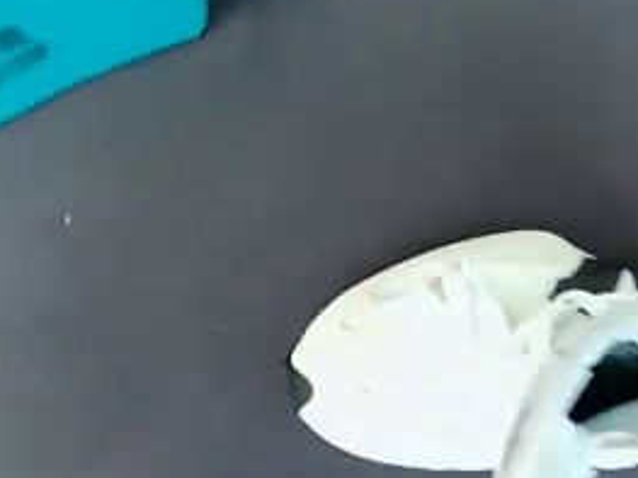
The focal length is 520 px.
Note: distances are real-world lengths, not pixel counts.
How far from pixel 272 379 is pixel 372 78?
16.9 cm

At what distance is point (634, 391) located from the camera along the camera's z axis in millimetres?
203

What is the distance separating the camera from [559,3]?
0.840 ft

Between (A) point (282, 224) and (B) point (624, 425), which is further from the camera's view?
(A) point (282, 224)

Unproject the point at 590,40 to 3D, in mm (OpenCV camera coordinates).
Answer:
(143, -124, 252)

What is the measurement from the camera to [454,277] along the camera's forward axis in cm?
20.5

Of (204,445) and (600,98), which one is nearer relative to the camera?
(600,98)

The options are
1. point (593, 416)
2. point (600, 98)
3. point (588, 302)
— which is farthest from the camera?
point (600, 98)

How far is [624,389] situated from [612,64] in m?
0.183

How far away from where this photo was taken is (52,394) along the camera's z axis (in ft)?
0.972

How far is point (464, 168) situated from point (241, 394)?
0.169 metres

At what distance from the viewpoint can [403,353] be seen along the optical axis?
200 millimetres

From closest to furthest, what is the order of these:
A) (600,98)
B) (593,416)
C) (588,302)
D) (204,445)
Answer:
(588,302) → (593,416) → (600,98) → (204,445)

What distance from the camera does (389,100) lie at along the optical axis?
268 mm

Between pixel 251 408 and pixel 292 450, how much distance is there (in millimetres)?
32

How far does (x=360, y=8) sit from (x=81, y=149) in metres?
0.184

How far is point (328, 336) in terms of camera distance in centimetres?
21.3

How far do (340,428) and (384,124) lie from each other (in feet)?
0.507

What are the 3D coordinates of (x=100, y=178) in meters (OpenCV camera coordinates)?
(-0.135, -0.043, 0.297)

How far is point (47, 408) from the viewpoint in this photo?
297 mm

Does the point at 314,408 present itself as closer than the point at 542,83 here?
Yes

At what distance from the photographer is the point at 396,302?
20.9 centimetres

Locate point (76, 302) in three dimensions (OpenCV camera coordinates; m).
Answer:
(-0.153, 0.029, 0.295)
